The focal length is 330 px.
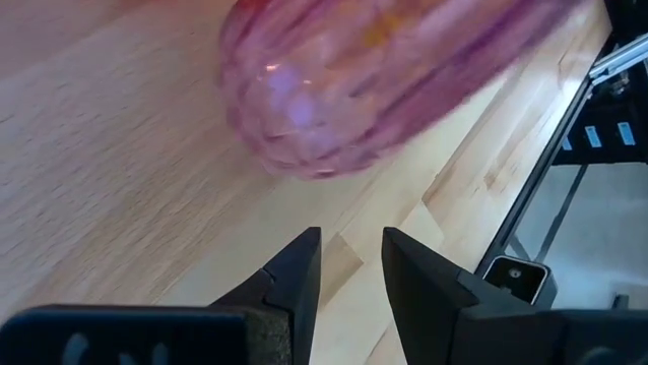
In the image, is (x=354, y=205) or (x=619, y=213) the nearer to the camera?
(x=354, y=205)

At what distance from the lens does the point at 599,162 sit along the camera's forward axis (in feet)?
1.902

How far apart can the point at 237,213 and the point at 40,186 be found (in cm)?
8.6

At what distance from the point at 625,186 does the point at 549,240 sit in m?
1.282

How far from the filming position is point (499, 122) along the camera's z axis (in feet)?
1.024

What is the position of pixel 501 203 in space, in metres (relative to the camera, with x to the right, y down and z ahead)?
(0.171, 0.021, 0.314)

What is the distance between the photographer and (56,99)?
0.469ft

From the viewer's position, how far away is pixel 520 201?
32.9 cm

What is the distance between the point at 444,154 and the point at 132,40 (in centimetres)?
22.8

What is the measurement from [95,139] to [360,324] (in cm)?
19.1

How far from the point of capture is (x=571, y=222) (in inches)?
86.85

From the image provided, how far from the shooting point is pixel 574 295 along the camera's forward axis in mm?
2224

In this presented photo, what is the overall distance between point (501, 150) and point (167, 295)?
30.4 cm

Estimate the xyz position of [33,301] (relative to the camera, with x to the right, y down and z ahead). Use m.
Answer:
(-0.123, 0.050, 0.138)

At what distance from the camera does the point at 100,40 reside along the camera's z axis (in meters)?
0.151

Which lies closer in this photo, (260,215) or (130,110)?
(130,110)

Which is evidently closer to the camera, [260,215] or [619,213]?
[260,215]

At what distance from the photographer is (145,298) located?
160mm

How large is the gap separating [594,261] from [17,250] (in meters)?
3.150

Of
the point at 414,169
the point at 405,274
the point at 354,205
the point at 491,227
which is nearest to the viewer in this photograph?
the point at 405,274

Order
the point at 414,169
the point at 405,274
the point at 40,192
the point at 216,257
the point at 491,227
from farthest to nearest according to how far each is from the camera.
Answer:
the point at 491,227 > the point at 414,169 > the point at 216,257 > the point at 40,192 > the point at 405,274

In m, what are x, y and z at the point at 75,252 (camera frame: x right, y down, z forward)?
(-0.111, 0.031, 0.146)

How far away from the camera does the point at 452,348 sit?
0.201 feet
